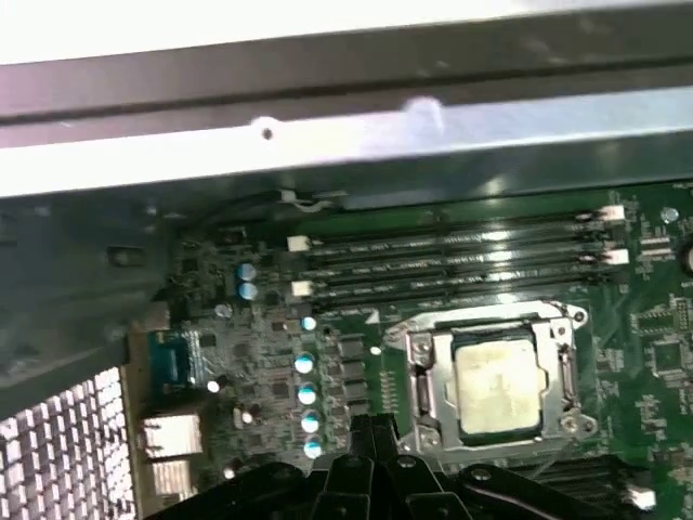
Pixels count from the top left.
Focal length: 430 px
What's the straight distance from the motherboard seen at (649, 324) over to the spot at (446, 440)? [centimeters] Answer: ~12.0 centimeters.
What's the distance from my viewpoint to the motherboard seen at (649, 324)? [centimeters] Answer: ~21.8 centimeters.
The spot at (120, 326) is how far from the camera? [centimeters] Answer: ~14.4 centimeters.
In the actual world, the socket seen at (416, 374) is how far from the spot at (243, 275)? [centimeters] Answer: ~9.7 centimeters.
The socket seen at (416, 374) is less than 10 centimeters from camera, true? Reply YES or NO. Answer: NO.
